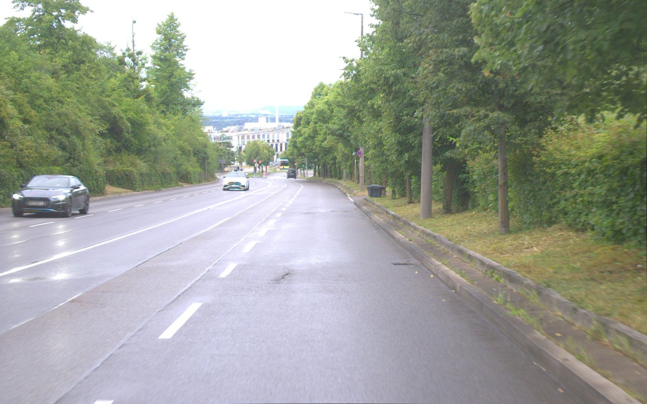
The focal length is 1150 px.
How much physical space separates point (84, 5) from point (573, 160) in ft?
178

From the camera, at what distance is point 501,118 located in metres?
19.3

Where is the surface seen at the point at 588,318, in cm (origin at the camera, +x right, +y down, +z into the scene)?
(236, 106, 1019)

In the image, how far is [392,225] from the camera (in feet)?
109

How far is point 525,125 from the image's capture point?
19.4 m

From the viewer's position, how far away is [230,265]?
19256 mm

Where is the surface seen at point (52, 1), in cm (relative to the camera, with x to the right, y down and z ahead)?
(-1569, -1138, 6724)

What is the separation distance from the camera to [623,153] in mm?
14350

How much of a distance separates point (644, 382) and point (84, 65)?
204 feet

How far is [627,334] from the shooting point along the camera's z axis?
8850mm

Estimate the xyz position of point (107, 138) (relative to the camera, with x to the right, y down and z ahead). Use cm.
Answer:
(-1184, -325, 6399)

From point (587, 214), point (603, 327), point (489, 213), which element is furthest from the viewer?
point (489, 213)

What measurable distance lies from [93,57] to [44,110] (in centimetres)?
1761

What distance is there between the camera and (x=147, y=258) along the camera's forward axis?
2069 centimetres

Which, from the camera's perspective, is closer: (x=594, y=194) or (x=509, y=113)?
(x=594, y=194)

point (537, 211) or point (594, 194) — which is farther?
point (537, 211)

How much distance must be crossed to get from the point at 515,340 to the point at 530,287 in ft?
7.97

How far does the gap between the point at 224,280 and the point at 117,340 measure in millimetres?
5979

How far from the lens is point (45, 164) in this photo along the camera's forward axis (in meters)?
48.3

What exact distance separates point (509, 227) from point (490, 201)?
20.8 ft

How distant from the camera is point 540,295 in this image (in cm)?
1237

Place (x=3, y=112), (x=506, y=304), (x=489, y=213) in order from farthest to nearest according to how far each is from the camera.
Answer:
(x=3, y=112), (x=489, y=213), (x=506, y=304)

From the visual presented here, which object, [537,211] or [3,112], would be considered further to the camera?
[3,112]
